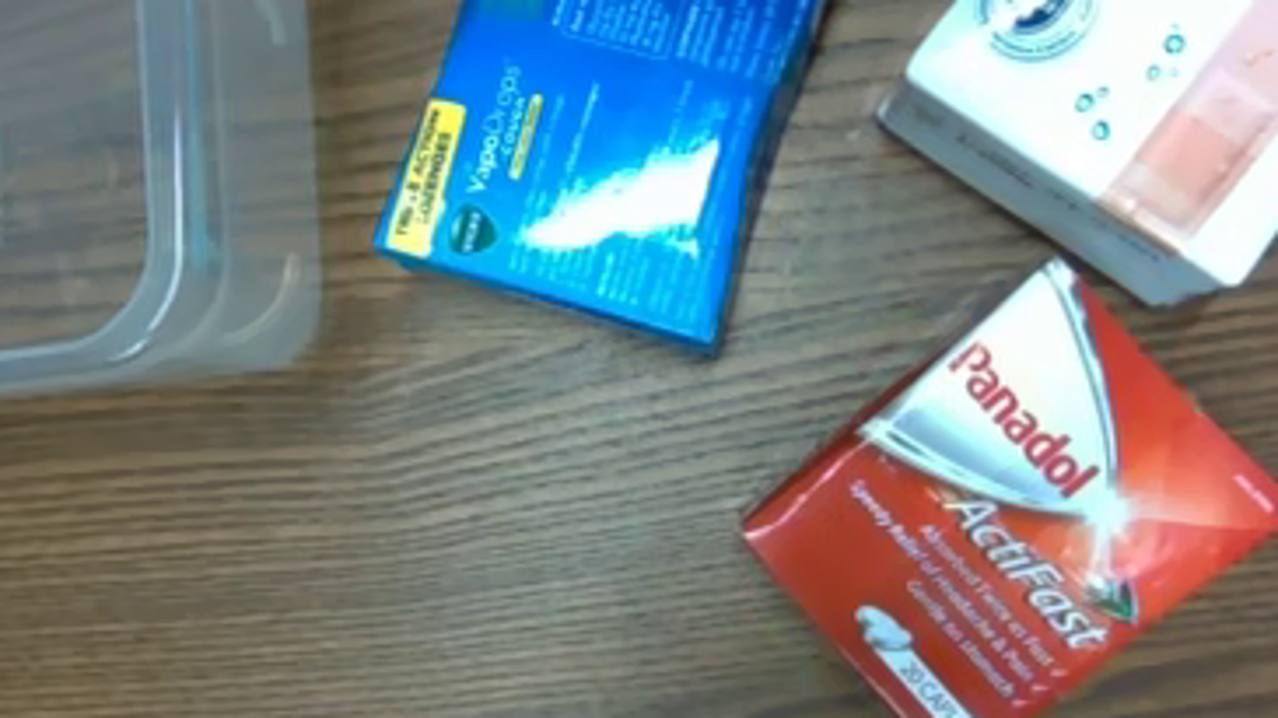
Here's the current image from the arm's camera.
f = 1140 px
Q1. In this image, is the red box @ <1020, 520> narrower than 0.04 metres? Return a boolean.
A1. False

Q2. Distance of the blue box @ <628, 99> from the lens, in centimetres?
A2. I'd say 24.6 centimetres.

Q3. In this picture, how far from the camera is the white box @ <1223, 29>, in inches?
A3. 8.5 inches, roughly.

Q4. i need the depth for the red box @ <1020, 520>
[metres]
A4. 0.235 metres or so.

